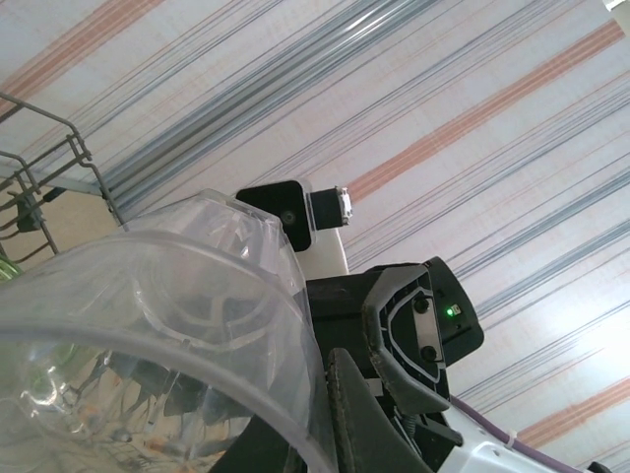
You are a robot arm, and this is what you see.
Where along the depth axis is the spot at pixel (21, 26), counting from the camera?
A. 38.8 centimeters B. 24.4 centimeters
A
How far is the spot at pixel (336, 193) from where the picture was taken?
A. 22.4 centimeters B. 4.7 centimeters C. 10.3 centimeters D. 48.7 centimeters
A
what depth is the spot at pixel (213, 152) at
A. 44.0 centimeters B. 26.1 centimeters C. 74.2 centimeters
C
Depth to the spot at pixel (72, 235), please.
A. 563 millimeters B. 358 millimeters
A
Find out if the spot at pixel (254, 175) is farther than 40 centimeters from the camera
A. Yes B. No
A
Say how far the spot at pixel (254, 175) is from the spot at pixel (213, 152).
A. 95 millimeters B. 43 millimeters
A
